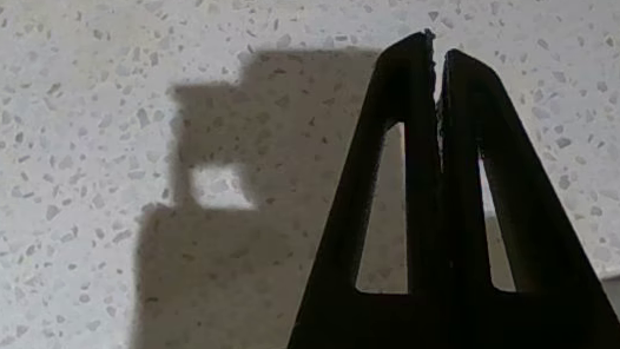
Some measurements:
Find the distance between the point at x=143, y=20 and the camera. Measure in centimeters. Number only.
24.7

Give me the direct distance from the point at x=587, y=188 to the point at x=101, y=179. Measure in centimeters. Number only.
14.6

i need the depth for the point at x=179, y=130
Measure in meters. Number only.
0.239

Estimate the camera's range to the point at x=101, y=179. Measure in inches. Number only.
9.3

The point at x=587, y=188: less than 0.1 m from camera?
no

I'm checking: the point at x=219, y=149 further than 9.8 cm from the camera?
yes

